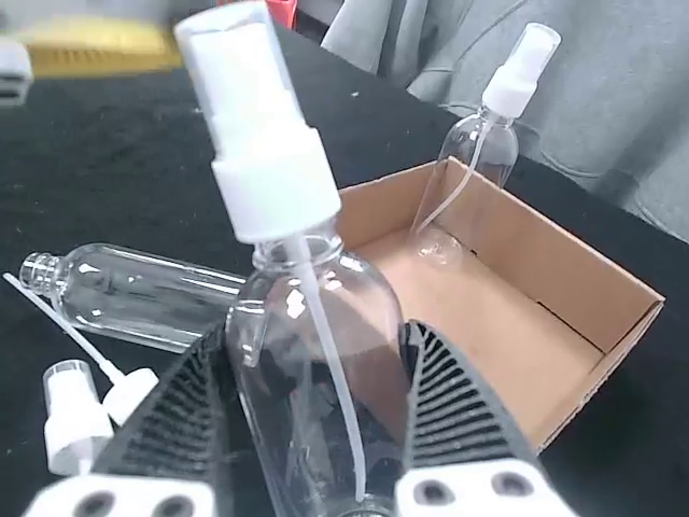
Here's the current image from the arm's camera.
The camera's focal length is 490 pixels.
Q: Estimate the camera's range to the held bottle located at [312, 357].
A: The held bottle located at [312, 357] has a depth from the camera of 10.9 cm.
Q: am i right that the surface at [588, 163] is further from camera than the surface at [636, 219]
Yes or no?
A: yes
Q: Distance between the held bottle located at [312, 357] and the surface at [479, 83] please
A: A string stretched from the held bottle located at [312, 357] to the surface at [479, 83] would measure 62.0 cm.
Q: So how far away from us is the surface at [155, 494] in this picture?
A: The image puts the surface at [155, 494] at a depth of 7.3 cm.
